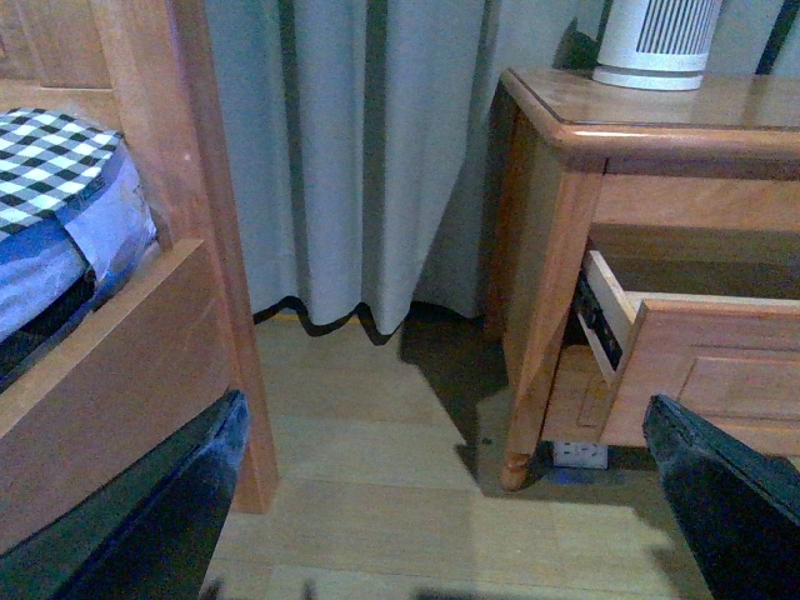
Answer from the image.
- the nightstand seen at (549, 250) less than 200 millimetres from the end effector fingertips
= no
